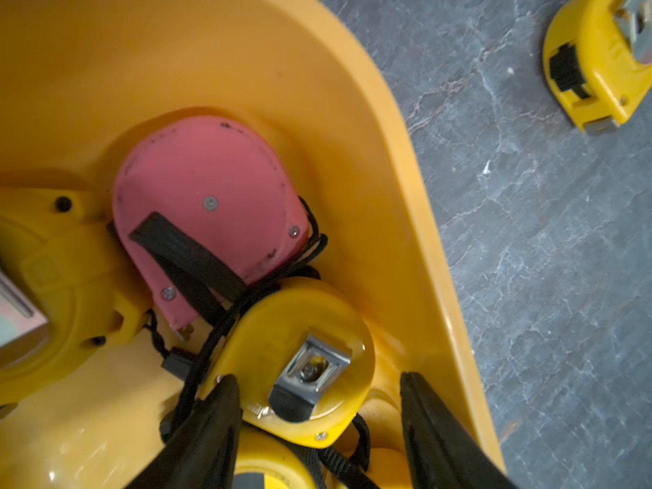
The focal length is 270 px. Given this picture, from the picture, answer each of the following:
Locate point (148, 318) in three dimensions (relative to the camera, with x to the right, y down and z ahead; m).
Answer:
(-0.061, 0.024, 0.093)

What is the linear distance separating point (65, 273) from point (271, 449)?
81 mm

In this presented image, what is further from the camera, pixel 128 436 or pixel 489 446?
pixel 128 436

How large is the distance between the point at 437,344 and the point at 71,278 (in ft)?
0.352

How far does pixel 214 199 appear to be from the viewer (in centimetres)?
8.4

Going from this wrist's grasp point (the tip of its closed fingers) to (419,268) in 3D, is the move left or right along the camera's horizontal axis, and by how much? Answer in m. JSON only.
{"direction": "right", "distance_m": 0.029}

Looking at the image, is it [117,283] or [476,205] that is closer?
[117,283]

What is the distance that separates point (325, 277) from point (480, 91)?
0.386 ft

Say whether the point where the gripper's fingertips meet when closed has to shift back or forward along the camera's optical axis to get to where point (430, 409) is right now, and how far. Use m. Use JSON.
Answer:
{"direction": "back", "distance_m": 0.019}

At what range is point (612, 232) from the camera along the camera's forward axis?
0.173m

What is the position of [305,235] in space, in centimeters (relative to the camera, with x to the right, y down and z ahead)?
(-0.7, -0.3, 9.5)

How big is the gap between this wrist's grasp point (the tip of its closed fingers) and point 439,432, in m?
0.041

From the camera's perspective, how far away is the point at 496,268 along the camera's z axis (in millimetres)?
154

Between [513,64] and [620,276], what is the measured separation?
143 millimetres

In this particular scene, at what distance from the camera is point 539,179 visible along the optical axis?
15.5 cm

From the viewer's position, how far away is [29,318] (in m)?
0.073

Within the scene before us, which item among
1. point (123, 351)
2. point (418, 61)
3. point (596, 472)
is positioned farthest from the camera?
point (596, 472)

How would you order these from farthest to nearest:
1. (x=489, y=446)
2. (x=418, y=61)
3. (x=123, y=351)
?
(x=418, y=61), (x=123, y=351), (x=489, y=446)

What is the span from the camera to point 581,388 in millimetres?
182

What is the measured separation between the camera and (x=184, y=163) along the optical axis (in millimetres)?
82

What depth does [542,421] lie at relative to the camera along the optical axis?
17.6 cm

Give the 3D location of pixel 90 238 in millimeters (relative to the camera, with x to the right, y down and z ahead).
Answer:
(-70, -2, 78)

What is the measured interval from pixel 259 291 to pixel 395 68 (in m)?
0.111

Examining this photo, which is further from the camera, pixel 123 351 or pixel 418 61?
pixel 418 61

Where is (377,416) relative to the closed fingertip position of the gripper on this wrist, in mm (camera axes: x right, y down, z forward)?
(27, 28, 35)

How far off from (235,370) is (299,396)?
21mm

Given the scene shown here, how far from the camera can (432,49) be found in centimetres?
13.0
